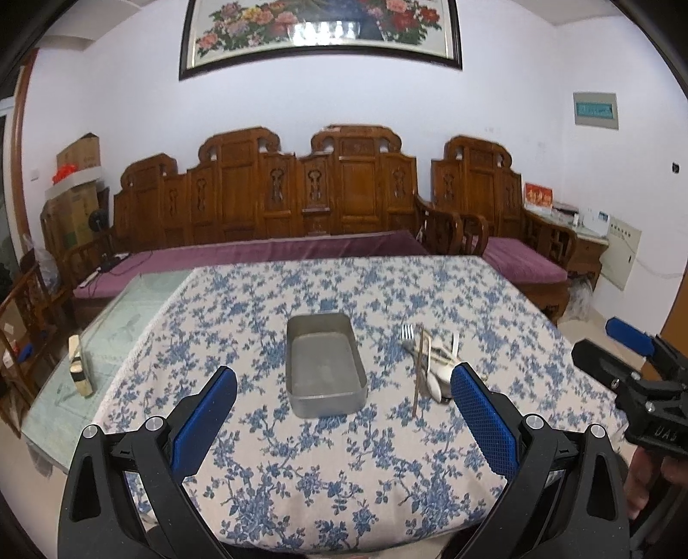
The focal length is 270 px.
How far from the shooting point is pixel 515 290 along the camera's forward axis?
0.709 metres

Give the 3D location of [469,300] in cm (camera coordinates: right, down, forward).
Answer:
(34.3, 2.2, 66.4)

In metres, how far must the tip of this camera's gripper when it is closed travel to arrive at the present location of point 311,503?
0.264

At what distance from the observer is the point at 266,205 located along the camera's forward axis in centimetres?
142.5

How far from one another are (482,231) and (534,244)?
78.1 centimetres

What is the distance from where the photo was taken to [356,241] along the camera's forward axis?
1373 mm

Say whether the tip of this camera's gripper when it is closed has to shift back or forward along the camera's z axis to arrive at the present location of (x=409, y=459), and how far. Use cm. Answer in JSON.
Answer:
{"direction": "forward", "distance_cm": 17.7}

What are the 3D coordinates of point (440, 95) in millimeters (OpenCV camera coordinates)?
(596, -1222, 1220)

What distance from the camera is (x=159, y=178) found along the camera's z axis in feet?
4.295

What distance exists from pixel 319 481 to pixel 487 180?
1.790 metres

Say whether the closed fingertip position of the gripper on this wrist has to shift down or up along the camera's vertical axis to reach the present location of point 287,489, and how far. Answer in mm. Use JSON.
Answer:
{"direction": "down", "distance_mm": 221}

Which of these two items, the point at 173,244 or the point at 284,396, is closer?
the point at 284,396

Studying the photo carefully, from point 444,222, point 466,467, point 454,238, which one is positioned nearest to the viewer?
point 466,467

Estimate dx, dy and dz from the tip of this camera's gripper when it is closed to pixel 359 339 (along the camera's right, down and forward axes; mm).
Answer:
(33, 62, 408)

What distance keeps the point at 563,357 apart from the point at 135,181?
231.7cm

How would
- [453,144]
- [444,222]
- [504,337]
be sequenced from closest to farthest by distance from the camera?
[504,337]
[444,222]
[453,144]

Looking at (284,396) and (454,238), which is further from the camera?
(454,238)

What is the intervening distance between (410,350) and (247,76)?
169.7 centimetres

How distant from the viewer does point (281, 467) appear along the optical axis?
29.7 centimetres

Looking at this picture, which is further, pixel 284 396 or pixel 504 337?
pixel 504 337

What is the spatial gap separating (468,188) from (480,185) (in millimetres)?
97

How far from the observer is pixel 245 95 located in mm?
1176

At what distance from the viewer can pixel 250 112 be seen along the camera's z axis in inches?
48.53

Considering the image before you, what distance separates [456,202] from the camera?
1.475m

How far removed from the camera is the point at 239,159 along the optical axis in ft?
4.371

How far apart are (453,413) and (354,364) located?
0.201 metres

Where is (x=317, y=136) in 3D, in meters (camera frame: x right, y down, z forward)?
(-0.152, -0.893, 1.316)
